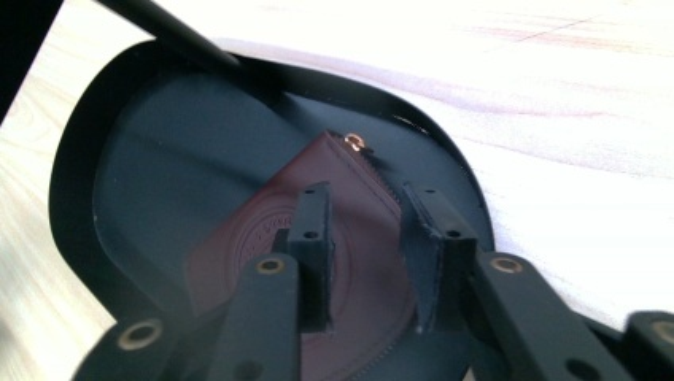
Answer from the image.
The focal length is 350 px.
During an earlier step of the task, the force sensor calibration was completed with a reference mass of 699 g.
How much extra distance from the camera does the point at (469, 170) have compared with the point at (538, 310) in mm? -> approximately 82 mm
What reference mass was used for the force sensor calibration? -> The reference mass used for the calibration was 699 g.
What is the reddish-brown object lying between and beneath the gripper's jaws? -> A wallet.
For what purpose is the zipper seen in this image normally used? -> A zipper is normally used to open and close an item and keep its contents secure.
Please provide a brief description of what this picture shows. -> The picture shows the dark jaws of a gripper positioned over a reddish-brown wallet that lies in a dark container on a pale wood-grain surface.
